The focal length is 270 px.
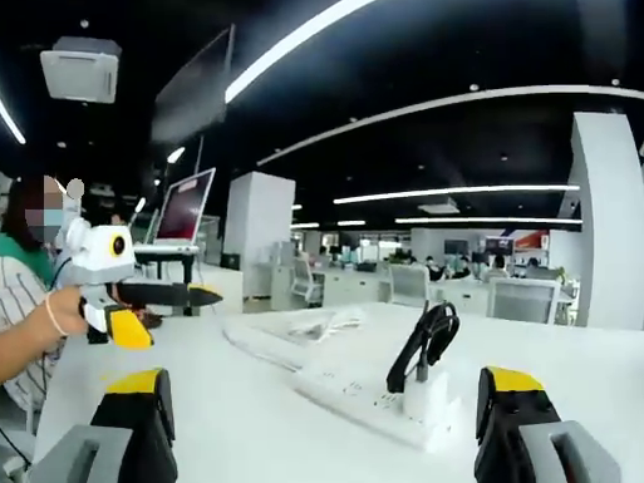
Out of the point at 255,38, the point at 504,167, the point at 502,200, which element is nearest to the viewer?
the point at 255,38

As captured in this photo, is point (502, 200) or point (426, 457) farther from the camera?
point (502, 200)

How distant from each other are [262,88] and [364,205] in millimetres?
3097

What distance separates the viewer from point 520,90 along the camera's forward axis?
5.534 ft

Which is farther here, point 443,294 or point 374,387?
point 443,294

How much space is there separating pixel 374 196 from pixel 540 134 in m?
3.16

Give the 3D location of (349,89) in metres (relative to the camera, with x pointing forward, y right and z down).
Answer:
(2.513, 0.286, -1.634)

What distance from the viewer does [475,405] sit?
25.6 centimetres

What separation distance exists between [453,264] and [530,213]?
2127 millimetres

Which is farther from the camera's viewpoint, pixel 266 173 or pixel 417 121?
pixel 266 173

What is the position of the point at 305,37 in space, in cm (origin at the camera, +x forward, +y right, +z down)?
(158.5, -13.1, -156.6)

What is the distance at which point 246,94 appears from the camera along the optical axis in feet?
8.92

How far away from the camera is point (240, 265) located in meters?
4.62

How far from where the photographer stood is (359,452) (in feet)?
0.62

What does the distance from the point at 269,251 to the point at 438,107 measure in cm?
360.0

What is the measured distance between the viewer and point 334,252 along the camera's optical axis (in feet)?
15.91

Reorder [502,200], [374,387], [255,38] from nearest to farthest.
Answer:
1. [374,387]
2. [255,38]
3. [502,200]

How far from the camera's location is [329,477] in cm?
15.3

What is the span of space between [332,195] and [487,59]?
3.95m

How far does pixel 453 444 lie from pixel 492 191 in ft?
16.77

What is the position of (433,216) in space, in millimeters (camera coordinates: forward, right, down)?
(4890, 2181, -514)

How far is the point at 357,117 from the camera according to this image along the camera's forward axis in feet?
9.85

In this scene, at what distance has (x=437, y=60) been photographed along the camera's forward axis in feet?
5.94
